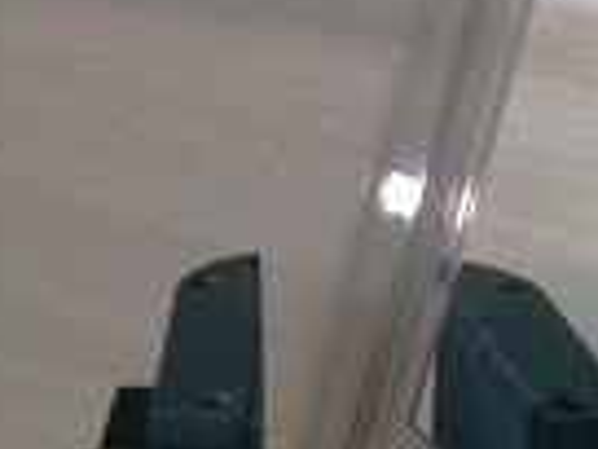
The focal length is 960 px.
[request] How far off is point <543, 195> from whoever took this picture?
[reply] 139 mm
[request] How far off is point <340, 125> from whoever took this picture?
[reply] 161 mm
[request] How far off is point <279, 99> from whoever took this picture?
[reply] 169 mm
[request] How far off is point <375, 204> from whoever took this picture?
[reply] 147 mm
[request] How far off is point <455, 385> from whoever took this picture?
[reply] 93 mm
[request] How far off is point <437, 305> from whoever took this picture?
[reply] 129 mm
